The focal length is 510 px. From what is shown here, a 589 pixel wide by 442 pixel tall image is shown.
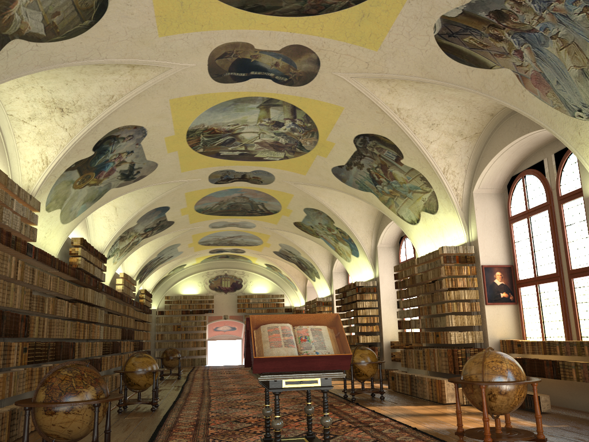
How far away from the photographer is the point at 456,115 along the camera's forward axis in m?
12.1

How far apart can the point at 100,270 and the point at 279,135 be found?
8631mm

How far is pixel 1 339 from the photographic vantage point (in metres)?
11.1

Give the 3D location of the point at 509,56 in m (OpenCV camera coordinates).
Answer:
(3.72, -3.03, 8.83)

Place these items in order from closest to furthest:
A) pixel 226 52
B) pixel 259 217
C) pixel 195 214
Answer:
pixel 226 52
pixel 195 214
pixel 259 217

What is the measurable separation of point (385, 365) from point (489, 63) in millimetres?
13568

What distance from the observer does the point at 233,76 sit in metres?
11.5

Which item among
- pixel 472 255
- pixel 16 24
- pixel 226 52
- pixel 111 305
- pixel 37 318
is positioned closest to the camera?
pixel 16 24

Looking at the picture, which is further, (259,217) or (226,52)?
(259,217)

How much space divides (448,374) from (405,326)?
1835mm

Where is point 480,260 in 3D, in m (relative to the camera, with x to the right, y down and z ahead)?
(4.73, 0.74, 12.96)

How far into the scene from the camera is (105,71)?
33.6ft

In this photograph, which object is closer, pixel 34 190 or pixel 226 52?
pixel 226 52

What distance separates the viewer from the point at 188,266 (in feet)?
121

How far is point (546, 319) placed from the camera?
1176cm

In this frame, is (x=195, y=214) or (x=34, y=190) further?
(x=195, y=214)

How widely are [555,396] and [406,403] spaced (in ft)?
11.0

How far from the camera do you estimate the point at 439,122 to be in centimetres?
1230

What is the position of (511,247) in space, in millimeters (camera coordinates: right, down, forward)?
(5598, 413, 13183)

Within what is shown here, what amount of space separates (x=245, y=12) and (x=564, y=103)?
583 centimetres

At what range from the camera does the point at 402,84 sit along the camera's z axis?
1122cm

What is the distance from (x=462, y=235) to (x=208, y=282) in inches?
1026

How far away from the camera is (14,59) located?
8.06 meters
